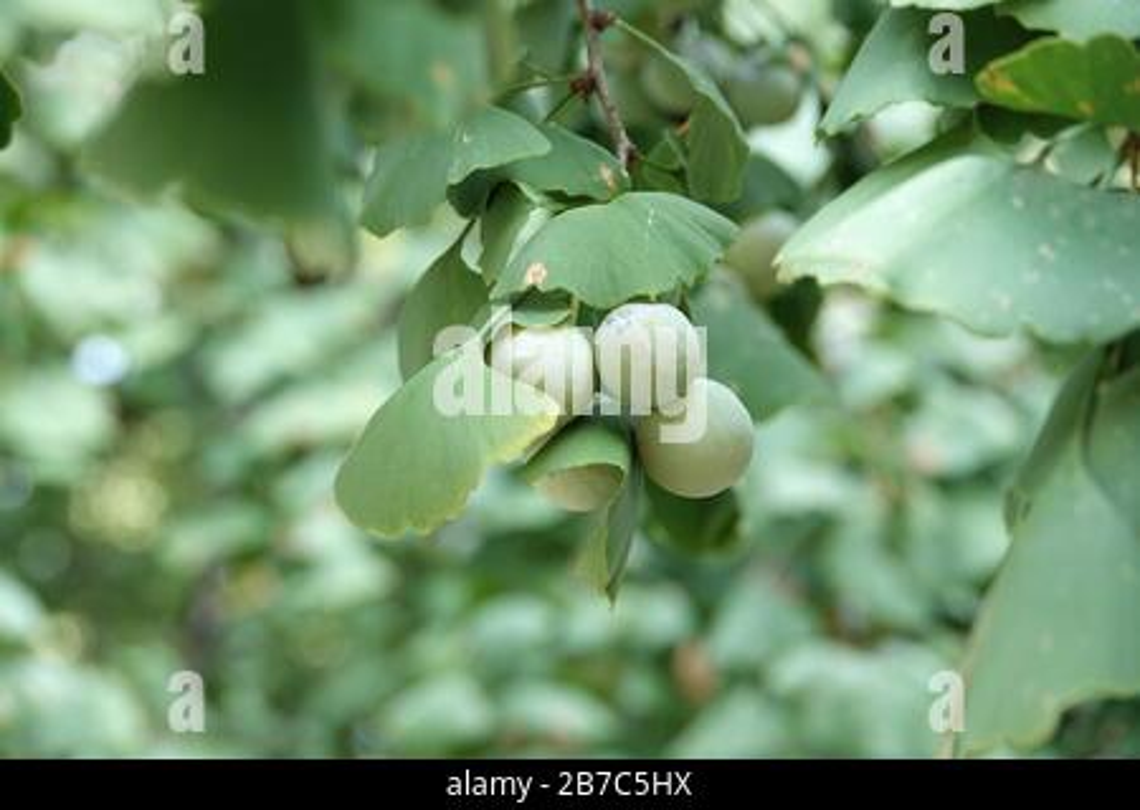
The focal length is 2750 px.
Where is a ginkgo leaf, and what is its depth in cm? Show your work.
Position in the image: (619, 249)
Edge pixels: (502, 274), (735, 229)
Size in the image = sqrt((735 - 502)^2 + (274 - 229)^2) = 237 px
Real size ≈ 5.0 cm
Depth = focal length * real size / size in the image = 2750 * 5.0 / 237 = 58.0 cm
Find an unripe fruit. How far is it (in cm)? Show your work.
Position in the image: (703, 446)
Edge pixels: (654, 482), (743, 406)
Size in the image = sqrt((743 - 654)^2 + (482 - 406)^2) = 117 px
Real size ≈ 2.5 cm
Depth = focal length * real size / size in the image = 2750 * 2.5 / 117 = 58.8 cm
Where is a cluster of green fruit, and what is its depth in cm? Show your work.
Position in the image: (639, 398)
Edge pixels: (505, 330), (746, 464)
Size in the image = sqrt((746 - 505)^2 + (464 - 330)^2) = 276 px
Real size ≈ 5.8 cm
Depth = focal length * real size / size in the image = 2750 * 5.8 / 276 = 57.8 cm
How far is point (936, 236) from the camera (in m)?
0.568
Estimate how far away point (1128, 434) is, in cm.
58.2
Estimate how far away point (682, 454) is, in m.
0.588
